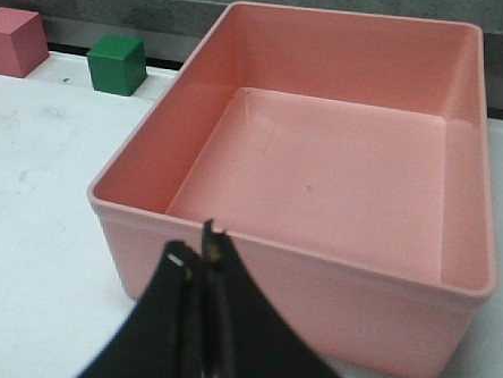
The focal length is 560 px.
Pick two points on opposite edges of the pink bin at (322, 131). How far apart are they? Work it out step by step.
True span ≈ 23.9 cm
Edges: (148, 114), (491, 217)
Span in pixels = √((491 − 148)² + (217 − 114)²) = 358 px
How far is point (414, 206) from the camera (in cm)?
47.2
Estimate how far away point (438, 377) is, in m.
0.355
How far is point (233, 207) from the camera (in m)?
0.481
